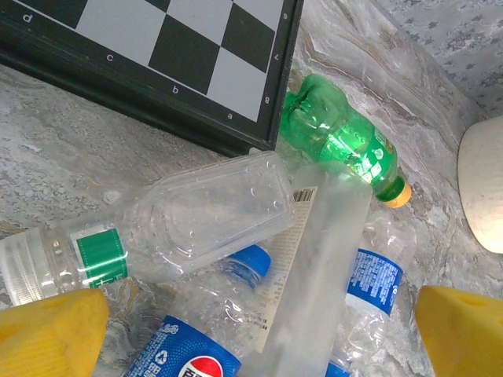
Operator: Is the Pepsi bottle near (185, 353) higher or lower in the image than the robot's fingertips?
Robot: The Pepsi bottle near (185, 353) is lower in the image.
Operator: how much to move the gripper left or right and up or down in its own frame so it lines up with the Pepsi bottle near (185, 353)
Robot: It's 40 millimetres to the left and 79 millimetres down in the gripper's frame.
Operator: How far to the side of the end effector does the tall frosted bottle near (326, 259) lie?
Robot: Roughly 49 millimetres to the right.
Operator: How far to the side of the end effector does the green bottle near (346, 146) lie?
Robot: Roughly 72 millimetres to the right.
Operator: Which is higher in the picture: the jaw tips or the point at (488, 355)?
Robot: In the picture, the jaw tips appear higher than the point at (488, 355).
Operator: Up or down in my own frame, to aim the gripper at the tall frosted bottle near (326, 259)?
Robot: It's down in the gripper's frame.
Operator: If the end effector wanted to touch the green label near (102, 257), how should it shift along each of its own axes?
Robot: Measured from the fingertips in the end effector's frame, the green label near (102, 257) lies 78 millimetres to the left, 24 millimetres down and 53 millimetres forward.
